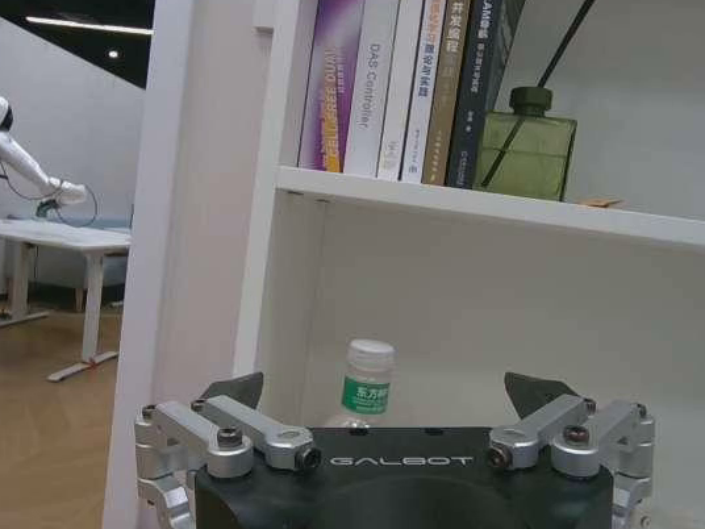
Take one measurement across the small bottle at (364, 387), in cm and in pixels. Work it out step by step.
Real span ≈ 4.0 cm
Opposite edges: (343, 381), (388, 394)
Apparent span = √((388 − 343)² + (394 − 381)²) = 47 px
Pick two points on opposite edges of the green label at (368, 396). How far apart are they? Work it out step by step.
Real span ≈ 3.9 cm
Opposite edges: (343, 393), (388, 400)
Apparent span = √((388 − 343)² + (400 − 393)²) = 46 px
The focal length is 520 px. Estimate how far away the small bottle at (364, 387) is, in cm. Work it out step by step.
Depth = focal length × real span ÷ apparent span = 520 × 4.0 ÷ 47 = 44.3 cm
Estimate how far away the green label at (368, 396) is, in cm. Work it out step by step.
Depth = focal length × real span ÷ apparent span = 520 × 3.9 ÷ 46 = 44.1 cm
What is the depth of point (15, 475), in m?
1.80
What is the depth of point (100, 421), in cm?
229.4
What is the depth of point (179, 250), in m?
0.69
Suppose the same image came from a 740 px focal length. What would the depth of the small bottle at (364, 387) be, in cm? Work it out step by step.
Depth = focal length × real span ÷ apparent span = 740 × 4.0 ÷ 47 = 63.0 cm
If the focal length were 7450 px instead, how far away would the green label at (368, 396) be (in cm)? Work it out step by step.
Depth = focal length × real span ÷ apparent span = 7450 × 3.9 ÷ 46 = 631.6 cm
